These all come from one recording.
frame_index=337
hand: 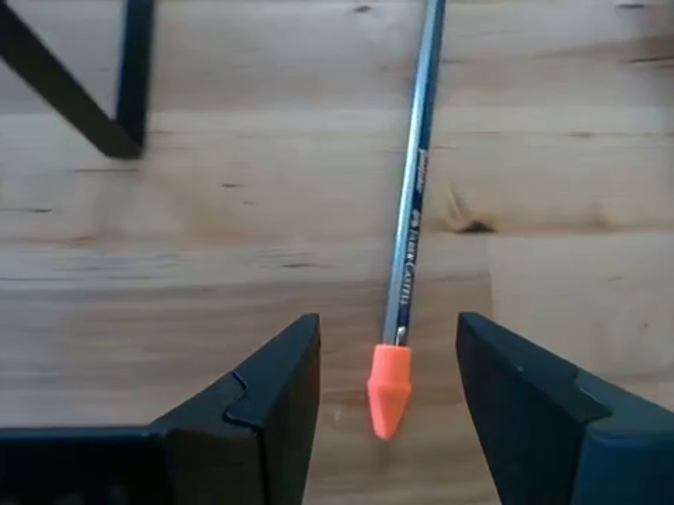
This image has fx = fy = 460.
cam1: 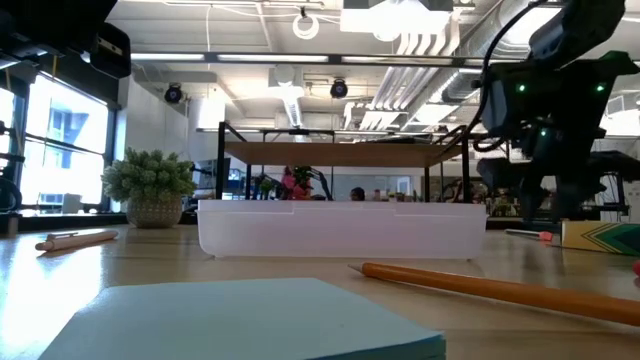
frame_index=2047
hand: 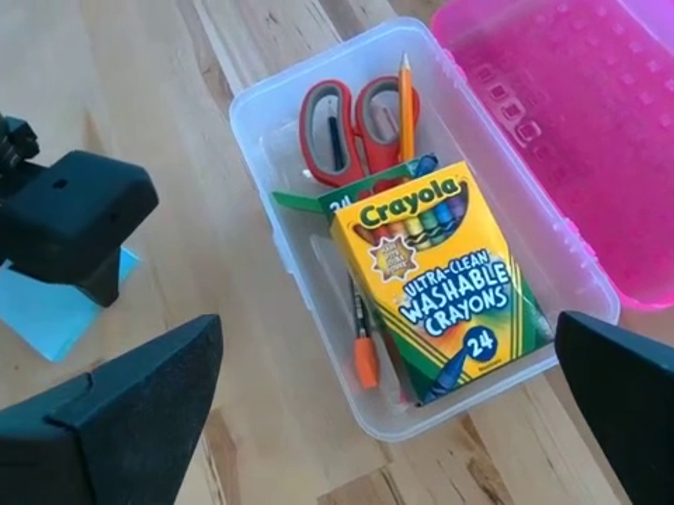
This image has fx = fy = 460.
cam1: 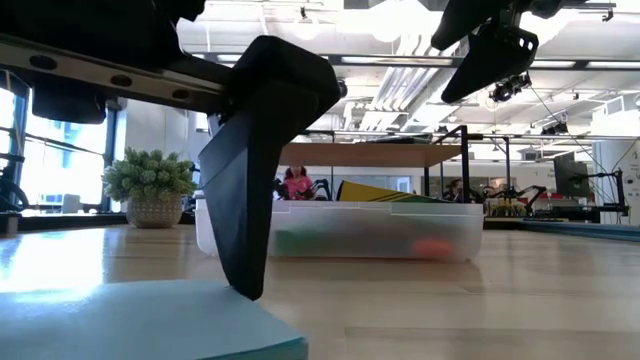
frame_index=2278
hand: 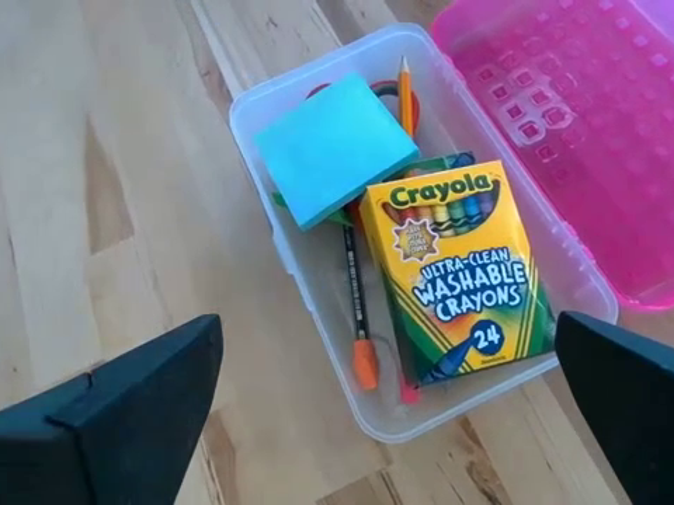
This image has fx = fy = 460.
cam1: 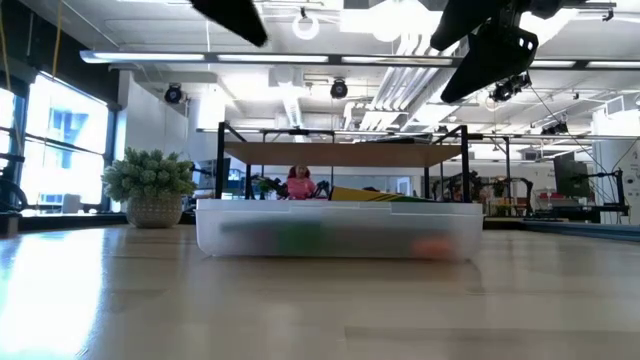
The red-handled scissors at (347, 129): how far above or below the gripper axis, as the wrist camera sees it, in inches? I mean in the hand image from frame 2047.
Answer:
1.2 in up.
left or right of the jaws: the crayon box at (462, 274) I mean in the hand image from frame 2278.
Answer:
Right.
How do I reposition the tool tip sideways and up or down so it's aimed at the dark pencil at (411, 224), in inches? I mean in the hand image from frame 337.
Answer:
0.3 in right / 0.6 in up.
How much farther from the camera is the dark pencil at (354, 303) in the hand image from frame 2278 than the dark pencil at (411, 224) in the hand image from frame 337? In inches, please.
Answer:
4.5 in.
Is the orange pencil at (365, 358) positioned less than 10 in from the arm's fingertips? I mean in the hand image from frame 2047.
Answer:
Yes.
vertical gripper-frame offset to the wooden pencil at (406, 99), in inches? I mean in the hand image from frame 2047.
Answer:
1.9 in up.
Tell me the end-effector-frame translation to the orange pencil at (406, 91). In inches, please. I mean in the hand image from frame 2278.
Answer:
0.9 in right / 2.0 in up / 7.5 in forward.
